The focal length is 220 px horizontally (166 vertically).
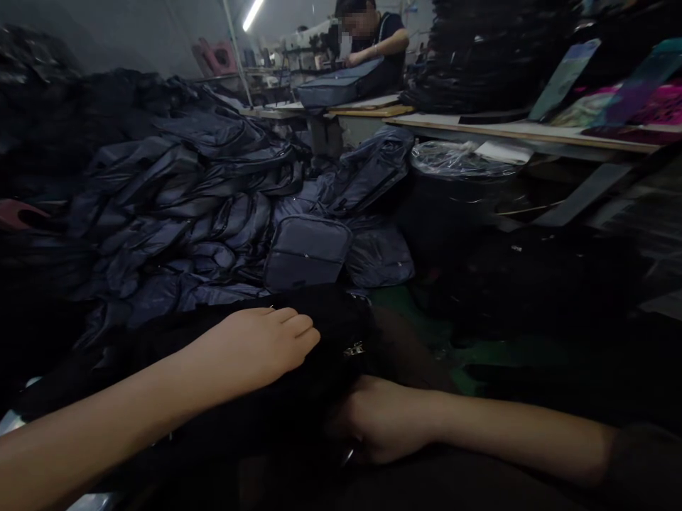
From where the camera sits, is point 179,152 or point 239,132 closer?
point 179,152

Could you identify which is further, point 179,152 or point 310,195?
point 310,195

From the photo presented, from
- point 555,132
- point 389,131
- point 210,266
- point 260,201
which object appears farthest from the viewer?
point 260,201

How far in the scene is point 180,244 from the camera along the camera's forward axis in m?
1.10

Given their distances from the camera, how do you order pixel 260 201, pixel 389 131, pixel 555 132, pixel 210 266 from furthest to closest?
1. pixel 260 201
2. pixel 210 266
3. pixel 389 131
4. pixel 555 132

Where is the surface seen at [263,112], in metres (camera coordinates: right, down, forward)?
(-0.510, -1.238, 1.451)

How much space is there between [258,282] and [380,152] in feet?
2.98

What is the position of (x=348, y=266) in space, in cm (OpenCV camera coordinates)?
(3.5, 6.8, 108.1)

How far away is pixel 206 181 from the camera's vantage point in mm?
1014

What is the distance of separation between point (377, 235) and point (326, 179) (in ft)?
1.62

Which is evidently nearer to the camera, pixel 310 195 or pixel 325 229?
pixel 325 229

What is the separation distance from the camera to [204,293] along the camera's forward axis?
0.94 m

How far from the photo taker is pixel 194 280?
0.99 metres

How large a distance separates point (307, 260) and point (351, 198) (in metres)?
0.40

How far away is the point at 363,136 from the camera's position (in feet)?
3.61

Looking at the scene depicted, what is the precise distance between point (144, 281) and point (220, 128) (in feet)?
3.70

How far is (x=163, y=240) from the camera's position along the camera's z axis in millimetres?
1032

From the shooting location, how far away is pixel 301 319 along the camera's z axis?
8.03 inches

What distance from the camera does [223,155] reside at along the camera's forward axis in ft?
3.55

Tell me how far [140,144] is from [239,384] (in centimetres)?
139.6

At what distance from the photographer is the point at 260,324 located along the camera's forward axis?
0.17 metres

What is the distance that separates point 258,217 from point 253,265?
0.32 m

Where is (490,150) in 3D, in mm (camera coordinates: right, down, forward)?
(453, -423, 728)
